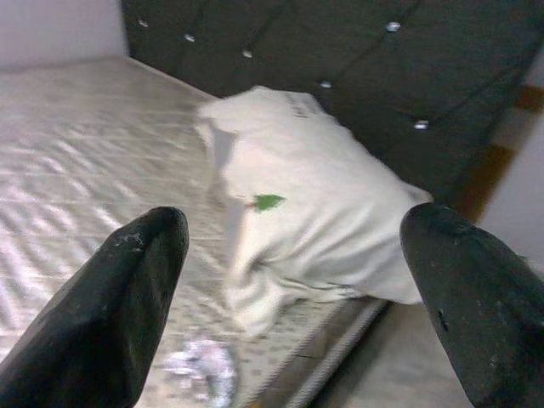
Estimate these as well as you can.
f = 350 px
Pixel (159, 368) and pixel (114, 293) differ in depth, and the closer of them is pixel (114, 293).
The direct distance between pixel (403, 360) and pixel (370, 282) works out to 531 mm.
Pixel (347, 161) and pixel (114, 293) sit about 569 mm from each other.
Relative to the camera, pixel (334, 82) sits at a depth of 889 mm.
The range from the camera to pixel (403, 360) is 948 mm.
The scene depth at pixel (347, 161) is 601 mm.
